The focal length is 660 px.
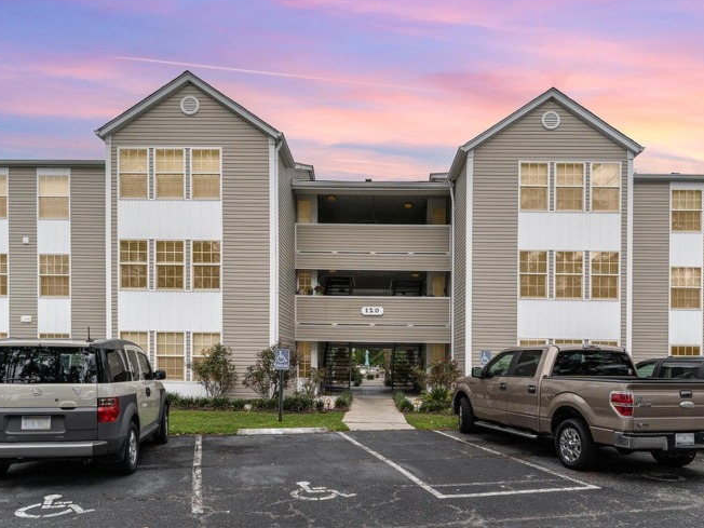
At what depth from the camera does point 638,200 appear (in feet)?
72.7

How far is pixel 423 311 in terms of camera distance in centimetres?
2421

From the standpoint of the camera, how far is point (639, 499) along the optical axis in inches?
305

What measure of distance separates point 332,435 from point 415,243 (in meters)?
11.9

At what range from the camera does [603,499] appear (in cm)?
773

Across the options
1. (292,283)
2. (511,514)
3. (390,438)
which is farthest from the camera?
(292,283)

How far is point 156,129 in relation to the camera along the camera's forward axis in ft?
69.6

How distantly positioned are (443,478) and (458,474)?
389mm

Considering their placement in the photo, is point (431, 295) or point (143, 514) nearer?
point (143, 514)

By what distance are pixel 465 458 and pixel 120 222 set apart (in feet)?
48.2

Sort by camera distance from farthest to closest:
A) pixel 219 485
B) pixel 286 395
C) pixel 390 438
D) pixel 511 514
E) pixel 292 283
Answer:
1. pixel 292 283
2. pixel 286 395
3. pixel 390 438
4. pixel 219 485
5. pixel 511 514

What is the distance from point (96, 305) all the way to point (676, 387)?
748 inches

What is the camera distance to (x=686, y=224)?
22.0m

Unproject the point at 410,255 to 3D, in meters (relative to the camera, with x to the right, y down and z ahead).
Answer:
(2.18, -0.32, 24.35)

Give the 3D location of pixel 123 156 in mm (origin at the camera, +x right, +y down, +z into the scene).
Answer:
(-7208, -3421, 21298)

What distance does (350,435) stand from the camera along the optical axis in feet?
44.4

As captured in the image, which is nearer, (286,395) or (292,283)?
(286,395)

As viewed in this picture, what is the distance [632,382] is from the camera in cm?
870

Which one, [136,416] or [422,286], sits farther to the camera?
[422,286]

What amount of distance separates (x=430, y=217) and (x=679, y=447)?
17467 millimetres

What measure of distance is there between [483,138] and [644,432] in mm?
13748

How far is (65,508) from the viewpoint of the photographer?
7676mm

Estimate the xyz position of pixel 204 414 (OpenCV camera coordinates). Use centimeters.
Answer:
(-389, 397, 1785)
